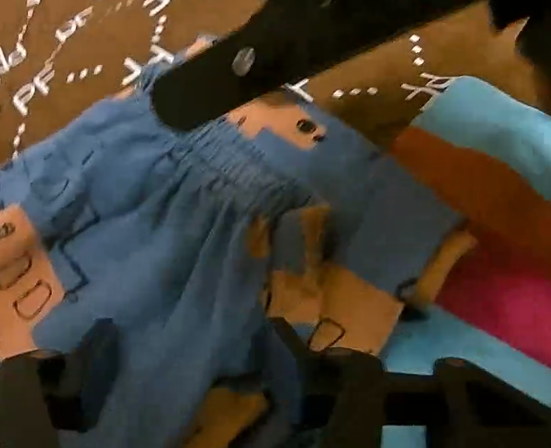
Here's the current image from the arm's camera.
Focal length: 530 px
The depth of the surface at (94, 133) is 19.4 cm.
The range from the camera to the surface at (436, 309) is 18.0 cm.
When the surface at (540, 130) and the surface at (69, 167) are compared by distance to the camera, the closer is the surface at (69, 167).
Seen from the camera, the surface at (509, 331) lies at a depth of 16.7 cm.
From the surface at (509, 331) to the surface at (540, 130) it is 10.7 cm.
The surface at (94, 133) and the surface at (370, 317) are 12.4 cm apart.
The direct distance between the surface at (523, 137) and the surface at (69, 167) works out to 20.0 cm.
